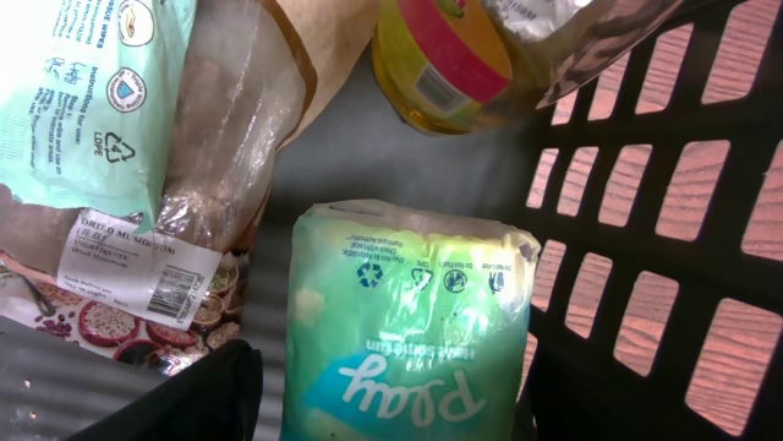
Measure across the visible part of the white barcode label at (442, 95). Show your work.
Physical size ≈ 1.6 cm
Edge pixels: (421, 76), (459, 110)
Apparent size = √((459 - 421)² + (110 - 76)²) = 51 px
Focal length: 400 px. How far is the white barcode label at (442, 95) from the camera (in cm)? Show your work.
Depth = focal length · physical size / apparent size = 400 · 1.6 / 51 = 12.5 cm
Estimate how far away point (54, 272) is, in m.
0.141
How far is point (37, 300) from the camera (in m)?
0.147
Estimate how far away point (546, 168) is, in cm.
16.8
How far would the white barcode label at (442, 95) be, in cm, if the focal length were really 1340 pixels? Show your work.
Depth = focal length · physical size / apparent size = 1340 · 1.6 / 51 = 42.0 cm
